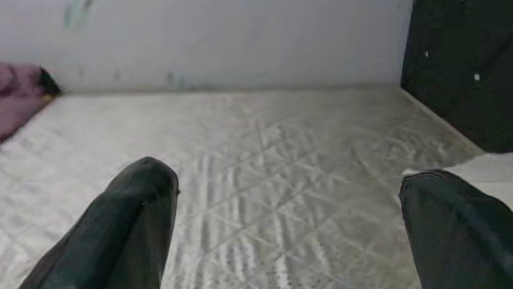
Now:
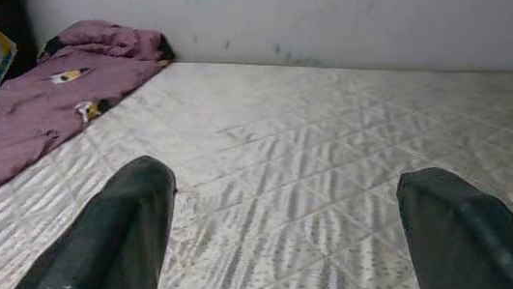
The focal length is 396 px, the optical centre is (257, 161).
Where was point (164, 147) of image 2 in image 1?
[59, 192]
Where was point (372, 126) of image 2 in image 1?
[271, 146]
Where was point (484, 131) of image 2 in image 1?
[367, 142]
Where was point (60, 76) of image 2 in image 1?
out of view
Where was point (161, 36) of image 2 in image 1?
[41, 70]
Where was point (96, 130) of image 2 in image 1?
out of view
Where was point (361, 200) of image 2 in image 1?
[270, 221]
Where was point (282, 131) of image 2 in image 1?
[186, 161]
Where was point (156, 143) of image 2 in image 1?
[51, 189]
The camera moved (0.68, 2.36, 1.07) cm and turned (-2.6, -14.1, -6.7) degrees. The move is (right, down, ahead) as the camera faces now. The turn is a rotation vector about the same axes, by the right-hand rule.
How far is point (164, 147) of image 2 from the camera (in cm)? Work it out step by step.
Match in image 1: (59, 192)
Lens distortion: small
With the camera's turn undone = (59, 192) rotated by (2.6, 14.1, 6.7) degrees = (168, 156)
Parallax in y = 156 − 147 = 9 px, too small to triangulate
Depth ≈ 94.2 cm
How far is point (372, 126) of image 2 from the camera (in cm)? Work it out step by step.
Match in image 1: (271, 146)
Lens distortion: small
With the camera's turn undone = (271, 146) rotated by (2.6, 14.1, 6.7) degrees = (374, 135)
Parallax in y = 135 − 126 = 9 px, too small to triangulate
Depth ≈ 101.1 cm
